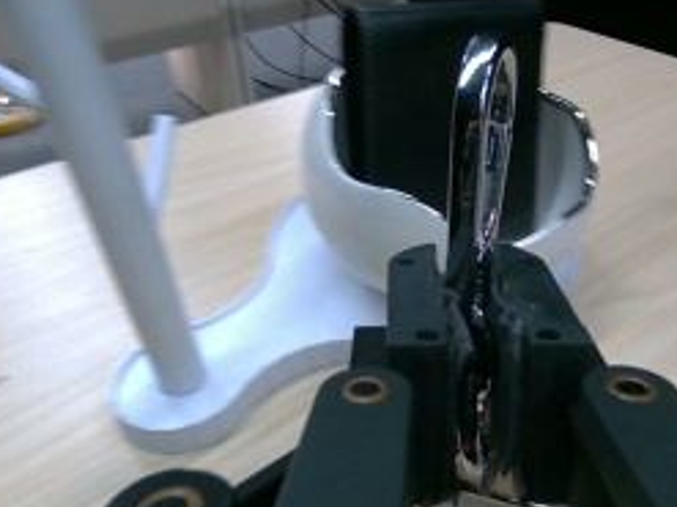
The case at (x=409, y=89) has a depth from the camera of 234 mm.
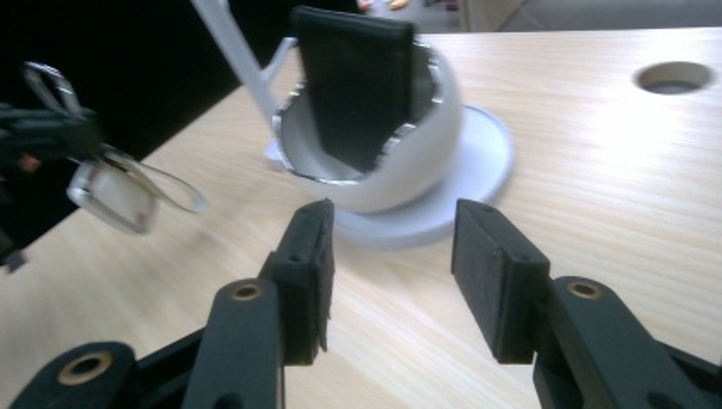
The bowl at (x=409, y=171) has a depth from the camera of 225 mm.
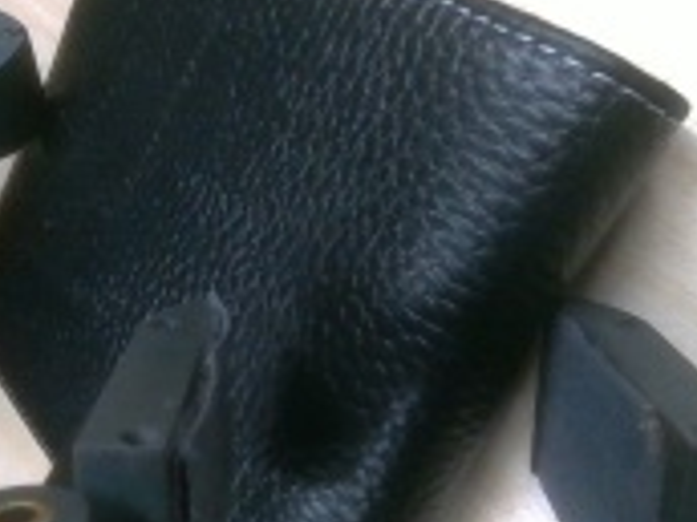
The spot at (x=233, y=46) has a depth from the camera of 120 mm.
